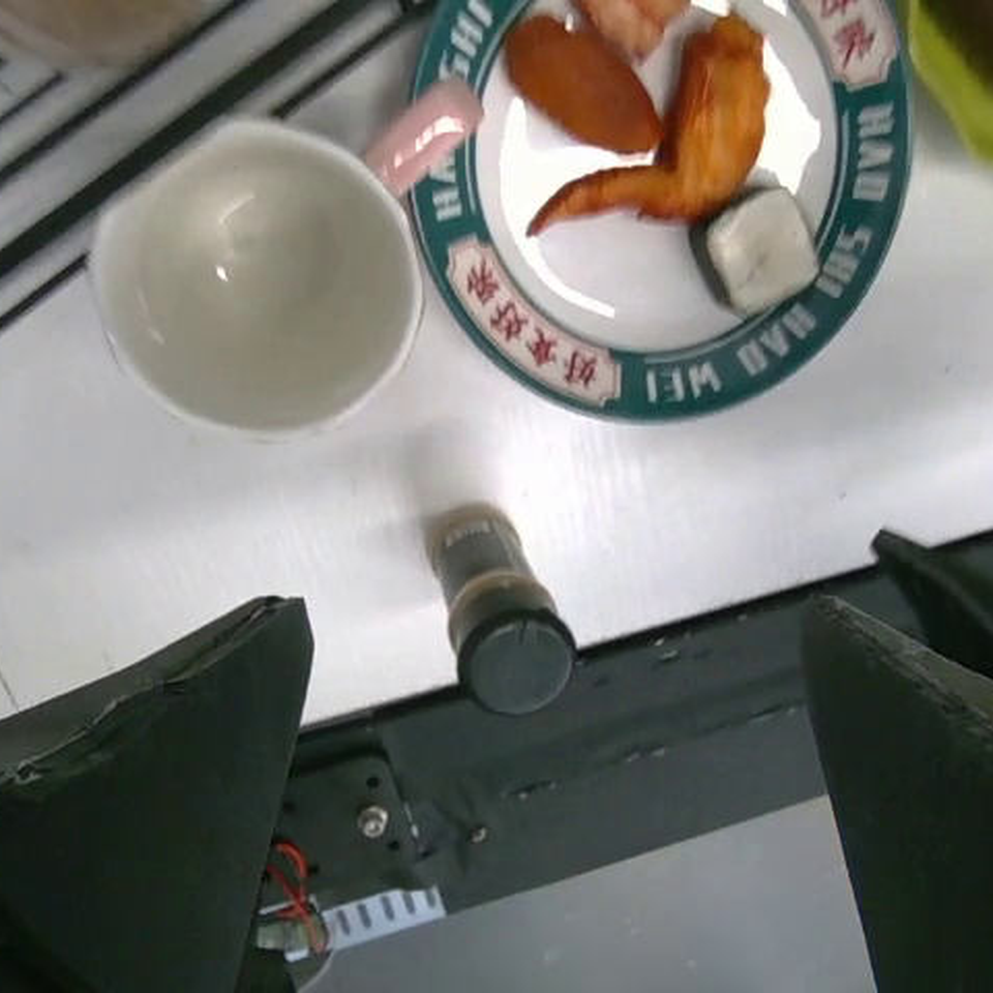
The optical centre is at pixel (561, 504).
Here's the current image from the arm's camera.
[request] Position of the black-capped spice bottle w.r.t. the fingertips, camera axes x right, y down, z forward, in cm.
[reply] [-1.3, 2.8, 14.6]
